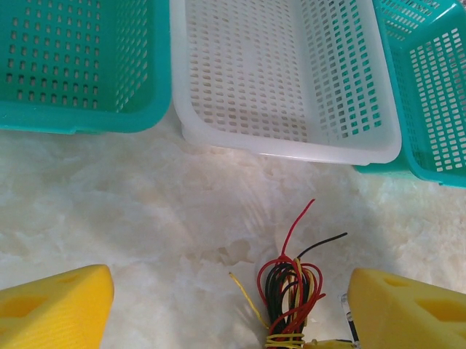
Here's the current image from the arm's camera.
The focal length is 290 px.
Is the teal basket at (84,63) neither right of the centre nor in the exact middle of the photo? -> Yes
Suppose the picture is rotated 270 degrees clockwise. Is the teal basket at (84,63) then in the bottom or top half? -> Bottom
